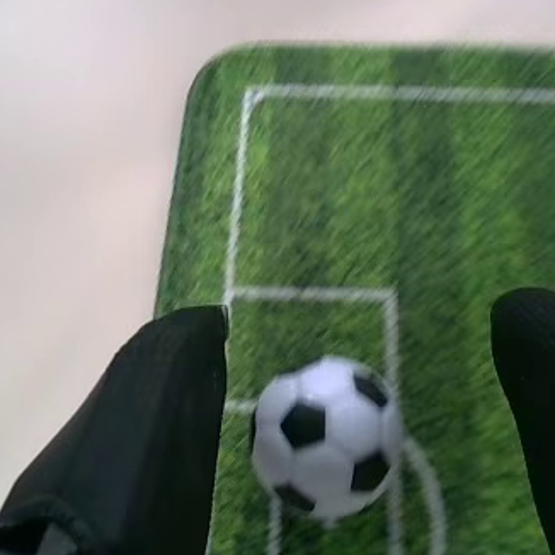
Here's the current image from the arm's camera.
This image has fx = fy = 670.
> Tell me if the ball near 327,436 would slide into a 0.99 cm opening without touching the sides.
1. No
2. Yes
1. No
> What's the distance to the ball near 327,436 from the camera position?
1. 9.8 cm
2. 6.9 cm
1. 9.8 cm
